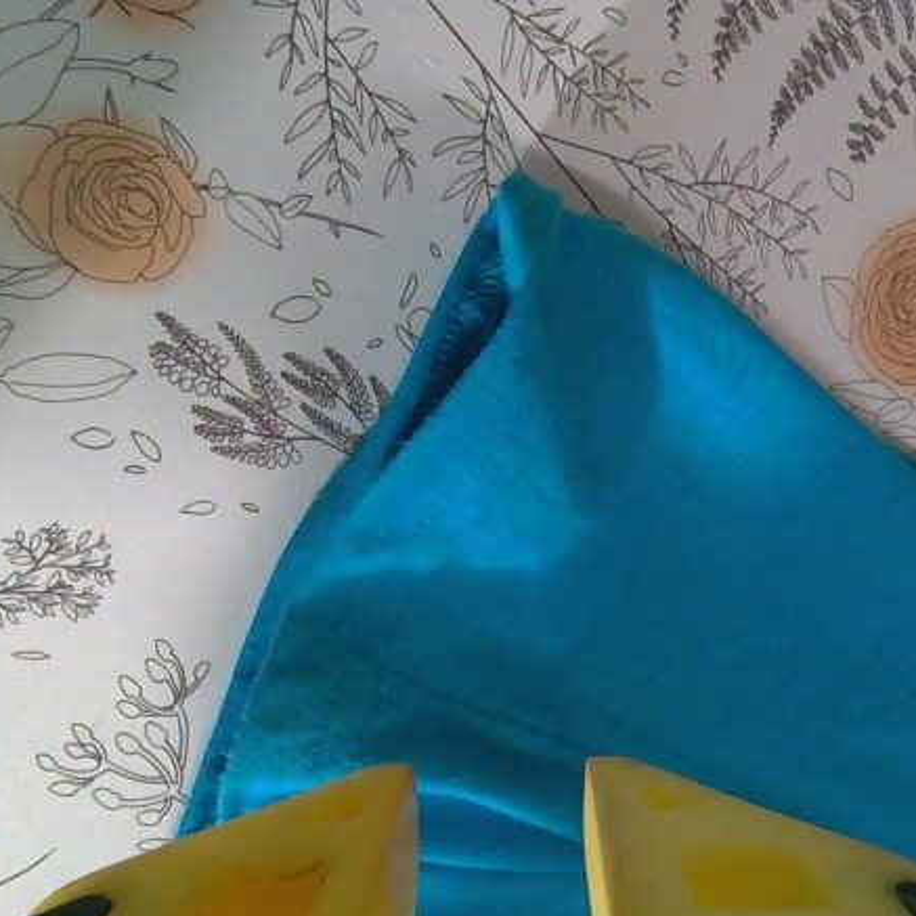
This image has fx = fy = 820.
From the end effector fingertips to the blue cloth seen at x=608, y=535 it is 0.08 m.
